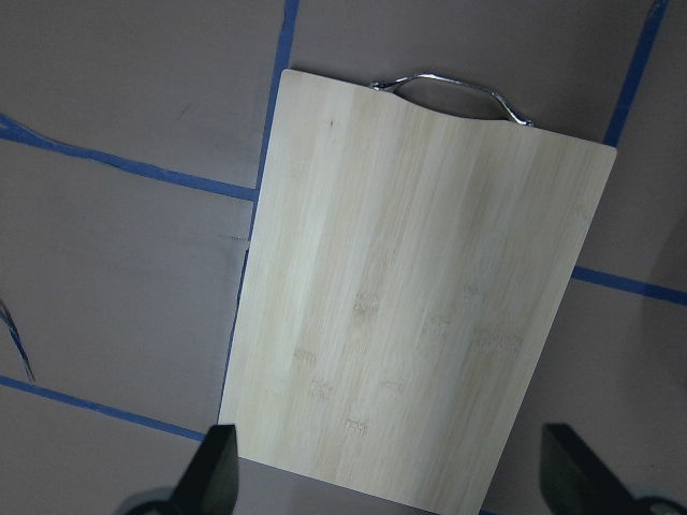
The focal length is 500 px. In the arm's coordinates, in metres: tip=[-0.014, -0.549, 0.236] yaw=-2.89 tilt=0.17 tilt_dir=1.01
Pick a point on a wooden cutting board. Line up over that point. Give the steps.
Wooden cutting board: at (419, 291)
Where the gripper would land: (401, 265)
Offset right in the image ≈ 0.013 m
Offset up in the image ≈ -0.020 m
Image right, in the arm's axes = (cos(yaw), sin(yaw)) = (cos(-2.89), sin(-2.89)) = (-0.969, -0.249)
Image up, in the arm's axes = (-sin(yaw), cos(yaw)) = (0.249, -0.969)
Move = offset right × image right + offset up × image up = 0.013 × (-0.969, -0.249) + (-0.020) × (0.249, -0.969) = (-0.018, 0.016) m
Goal = tip + move = (-0.014, -0.549) + (-0.018, 0.016) = (-0.032, -0.533) m
Length of the move = √((-0.018)² + 0.016²) = 0.024 m
Lined up before moving (within 0.02 m)? 0.024 ≥ 0.02, so no
